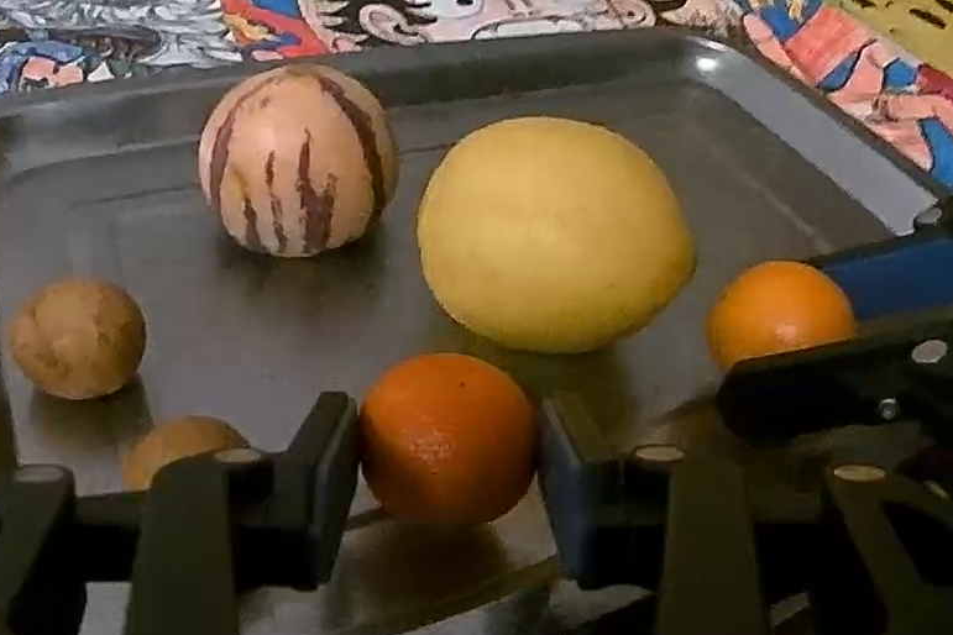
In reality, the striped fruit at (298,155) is 5.0 cm wide.
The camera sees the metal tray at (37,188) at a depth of 24.6 cm.
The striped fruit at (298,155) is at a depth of 21.7 cm.
